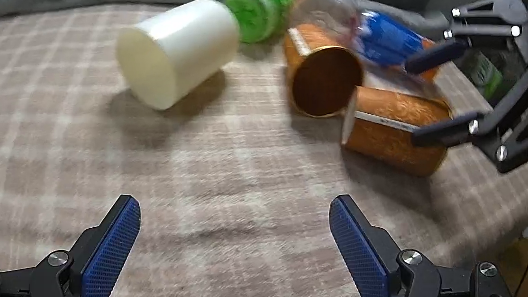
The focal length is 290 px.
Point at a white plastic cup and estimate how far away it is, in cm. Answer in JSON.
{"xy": [165, 54], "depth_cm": 19.9}
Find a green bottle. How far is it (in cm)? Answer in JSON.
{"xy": [260, 5], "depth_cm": 30.2}
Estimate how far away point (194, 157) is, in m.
0.215
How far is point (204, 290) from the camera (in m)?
0.149
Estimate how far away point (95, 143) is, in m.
0.207
